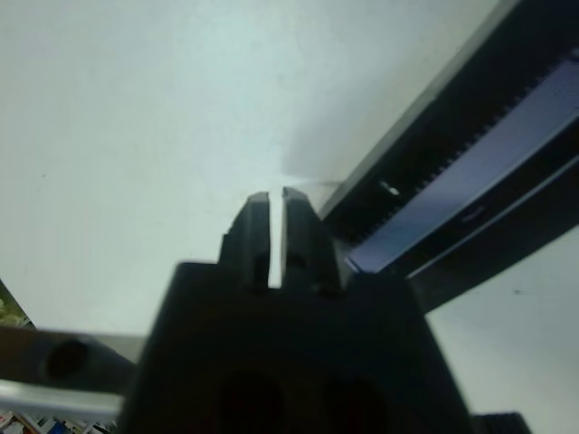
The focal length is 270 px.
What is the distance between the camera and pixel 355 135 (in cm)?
10.8

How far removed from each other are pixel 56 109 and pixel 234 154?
13.0 cm

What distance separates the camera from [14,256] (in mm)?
306

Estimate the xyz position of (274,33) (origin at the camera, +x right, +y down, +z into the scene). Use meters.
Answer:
(-0.001, -0.071, 0.102)

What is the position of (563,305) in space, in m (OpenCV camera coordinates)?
(0.123, 0.037, 0.109)

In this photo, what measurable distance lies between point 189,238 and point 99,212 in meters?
0.081

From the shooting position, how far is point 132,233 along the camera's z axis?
198 millimetres

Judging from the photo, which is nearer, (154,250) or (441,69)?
(441,69)

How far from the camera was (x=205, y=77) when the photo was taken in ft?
0.397

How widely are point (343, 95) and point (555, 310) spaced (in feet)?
0.428

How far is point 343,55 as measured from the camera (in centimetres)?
9.7

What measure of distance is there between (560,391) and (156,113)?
0.258 meters

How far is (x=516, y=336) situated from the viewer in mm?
126

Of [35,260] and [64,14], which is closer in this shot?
[64,14]

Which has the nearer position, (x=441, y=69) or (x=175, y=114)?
(x=441, y=69)

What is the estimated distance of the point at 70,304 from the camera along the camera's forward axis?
0.308 metres

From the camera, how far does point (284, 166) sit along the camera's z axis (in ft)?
0.416

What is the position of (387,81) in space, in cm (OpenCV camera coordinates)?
(4.0, -4.9, 9.6)

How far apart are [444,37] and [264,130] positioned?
0.073 meters

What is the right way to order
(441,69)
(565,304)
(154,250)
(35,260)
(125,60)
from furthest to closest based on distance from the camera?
(35,260) → (154,250) → (125,60) → (565,304) → (441,69)

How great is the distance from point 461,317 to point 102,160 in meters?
0.226

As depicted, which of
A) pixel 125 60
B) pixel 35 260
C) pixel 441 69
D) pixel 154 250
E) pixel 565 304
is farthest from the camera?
pixel 35 260

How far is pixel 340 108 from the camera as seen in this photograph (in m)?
0.106
